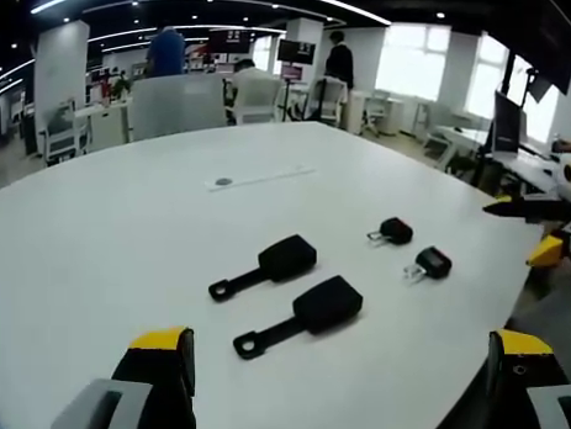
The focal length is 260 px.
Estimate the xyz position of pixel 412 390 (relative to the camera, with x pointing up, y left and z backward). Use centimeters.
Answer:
(-18.6, -12.0, -20.1)

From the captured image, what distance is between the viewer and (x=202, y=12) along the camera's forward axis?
470.6cm

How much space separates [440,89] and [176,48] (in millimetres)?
4105

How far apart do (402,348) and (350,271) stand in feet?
0.46

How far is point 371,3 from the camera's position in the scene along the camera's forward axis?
3.41m

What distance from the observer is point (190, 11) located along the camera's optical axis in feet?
14.78

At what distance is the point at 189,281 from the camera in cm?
34.0

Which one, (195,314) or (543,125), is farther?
(543,125)

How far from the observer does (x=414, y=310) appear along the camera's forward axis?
0.30m

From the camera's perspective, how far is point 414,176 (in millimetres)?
720

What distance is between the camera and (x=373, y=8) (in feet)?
11.89

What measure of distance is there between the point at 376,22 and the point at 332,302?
599.9 cm

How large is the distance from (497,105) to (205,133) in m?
1.12

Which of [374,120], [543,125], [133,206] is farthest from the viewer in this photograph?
[374,120]

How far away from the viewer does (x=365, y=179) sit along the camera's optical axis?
2.210 ft

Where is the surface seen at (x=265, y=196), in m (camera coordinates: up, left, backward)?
(0.038, 0.043, -0.559)

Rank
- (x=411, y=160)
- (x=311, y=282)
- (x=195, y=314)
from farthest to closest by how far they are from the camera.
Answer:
(x=411, y=160) > (x=311, y=282) > (x=195, y=314)

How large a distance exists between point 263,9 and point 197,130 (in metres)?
5.71

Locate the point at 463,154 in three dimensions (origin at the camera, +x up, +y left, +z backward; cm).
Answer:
(59.1, -170.1, -205.7)

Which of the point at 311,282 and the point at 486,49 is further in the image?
the point at 486,49

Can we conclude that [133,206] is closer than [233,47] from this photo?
Yes

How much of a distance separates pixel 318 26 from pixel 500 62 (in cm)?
416.2

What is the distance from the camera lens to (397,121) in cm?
424.4
